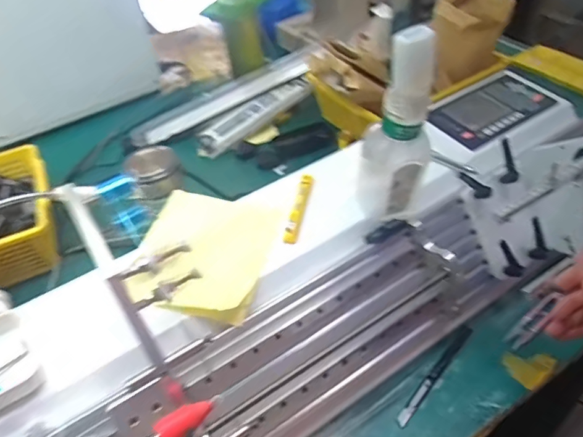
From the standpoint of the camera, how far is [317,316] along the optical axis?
48.0cm

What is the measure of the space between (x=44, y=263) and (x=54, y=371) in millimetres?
285

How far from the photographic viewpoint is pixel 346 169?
21.95 inches

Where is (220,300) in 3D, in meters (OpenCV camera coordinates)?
(-0.077, 0.089, 0.520)

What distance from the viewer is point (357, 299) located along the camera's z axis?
0.494 meters

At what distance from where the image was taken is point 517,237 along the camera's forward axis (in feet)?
1.874

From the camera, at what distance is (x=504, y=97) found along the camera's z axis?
0.654m

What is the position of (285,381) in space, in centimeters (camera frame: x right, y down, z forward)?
(-0.6, 15.8, 46.3)

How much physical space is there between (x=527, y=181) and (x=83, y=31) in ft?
2.644

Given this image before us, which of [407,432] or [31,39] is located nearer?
[407,432]

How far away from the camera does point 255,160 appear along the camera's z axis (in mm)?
836

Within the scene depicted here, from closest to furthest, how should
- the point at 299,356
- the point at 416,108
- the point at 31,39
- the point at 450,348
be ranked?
1. the point at 416,108
2. the point at 299,356
3. the point at 450,348
4. the point at 31,39

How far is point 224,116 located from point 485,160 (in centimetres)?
47.9

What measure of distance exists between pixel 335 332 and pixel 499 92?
41.9 centimetres

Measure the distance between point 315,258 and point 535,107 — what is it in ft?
1.290

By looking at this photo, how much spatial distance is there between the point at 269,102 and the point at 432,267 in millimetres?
485

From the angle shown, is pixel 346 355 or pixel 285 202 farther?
pixel 285 202

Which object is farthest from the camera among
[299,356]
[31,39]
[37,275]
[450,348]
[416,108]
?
[31,39]

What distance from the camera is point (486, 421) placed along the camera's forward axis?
1.625 ft

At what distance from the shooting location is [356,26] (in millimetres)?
954

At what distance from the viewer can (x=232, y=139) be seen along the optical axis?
2.780 ft

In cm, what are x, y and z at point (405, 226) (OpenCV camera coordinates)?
(12.5, 0.8, 52.0)

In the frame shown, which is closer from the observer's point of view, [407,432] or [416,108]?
[416,108]
